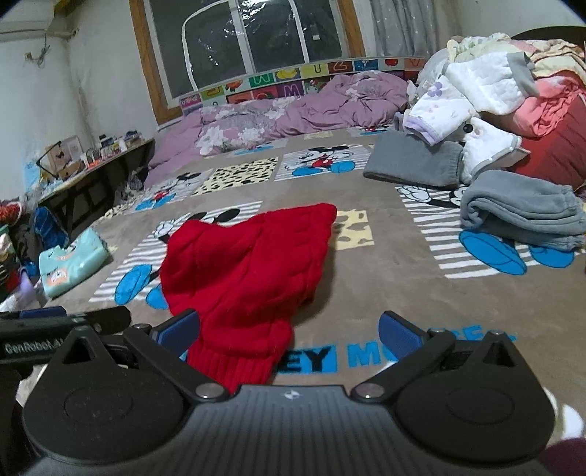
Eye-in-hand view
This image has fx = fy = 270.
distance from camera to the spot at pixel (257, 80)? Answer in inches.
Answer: 60.4in
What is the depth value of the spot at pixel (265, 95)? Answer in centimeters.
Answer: 159.0cm
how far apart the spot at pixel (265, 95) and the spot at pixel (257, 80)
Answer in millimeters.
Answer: 120mm
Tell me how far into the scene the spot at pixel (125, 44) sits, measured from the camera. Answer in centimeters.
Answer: 136.2cm
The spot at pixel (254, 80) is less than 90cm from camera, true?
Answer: no
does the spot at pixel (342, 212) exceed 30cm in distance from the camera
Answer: yes
